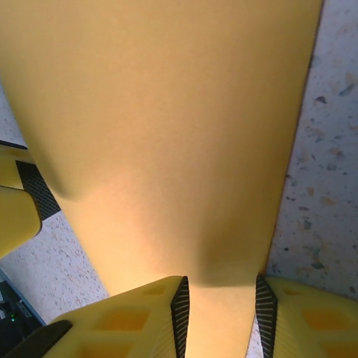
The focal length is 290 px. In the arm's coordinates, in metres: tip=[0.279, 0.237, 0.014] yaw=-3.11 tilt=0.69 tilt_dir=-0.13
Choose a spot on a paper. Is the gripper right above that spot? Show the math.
Paper: pixel (166, 112)
Spot straight below the gripper: (236, 279)
Gap right in the picture ≈ -0.022 m
Gap up in the picture ≈ 0.055 m
Picture right, in the arm's axes = (cos(yaw), sin(yaw)) = (cos(-3.11), sin(-3.11)) = (-1.000, -0.032)
Picture up, in the arm's axes = (-sin(yaw), cos(yaw)) = (0.032, -1.000)
Move = gap right * picture right + gap up * picture up = -0.022 * (-1.000, -0.032) + 0.055 * (0.032, -1.000) = (0.024, -0.054) m
Goal = tip + move = (0.279, 0.237) + (0.024, -0.054) = (0.303, 0.183) m
Distance to move = sqrt(0.024^2 + (-0.054)^2) = 0.059 m
Lined up (within 0.02 m)? 0.059 >= 0.02, so no
